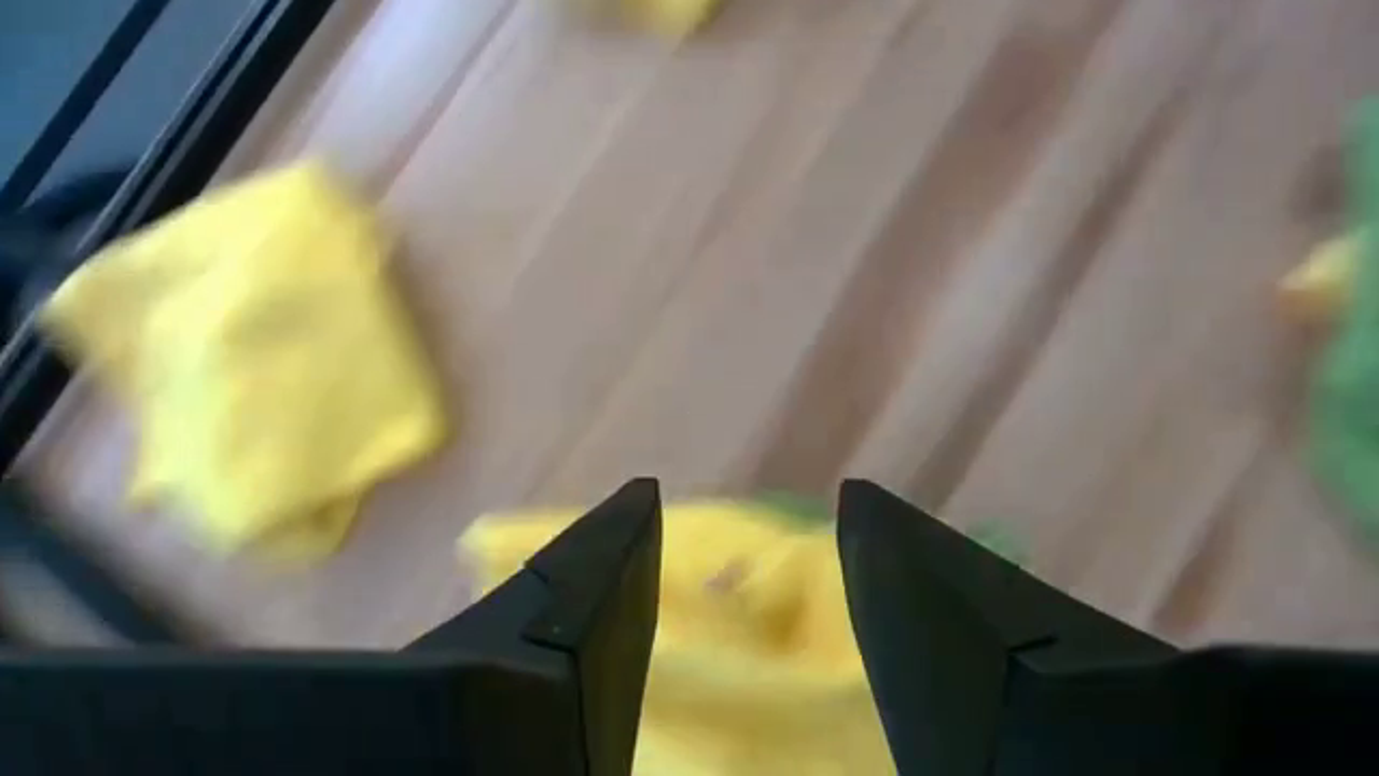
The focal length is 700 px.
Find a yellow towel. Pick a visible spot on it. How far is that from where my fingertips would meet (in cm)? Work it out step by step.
Where the fingertips would meet: pixel (759, 516), depth ≈ 11.0 cm
Yellow towel: pixel (227, 315), depth ≈ 30.7 cm
Forward = object depth - fingertip depth = 30.7 - 11.0 = 19.7 cm
Right of the fingertips ≈ -21.7 cm
Down from the fingertips ≈ -5.4 cm
Distance = √(forward² + right² + down²) = √(19.7² + (-21.7)² + (-5.4)²) = 29.8 cm
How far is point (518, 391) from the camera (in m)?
0.332
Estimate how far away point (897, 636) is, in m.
0.084
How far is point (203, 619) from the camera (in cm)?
33.6
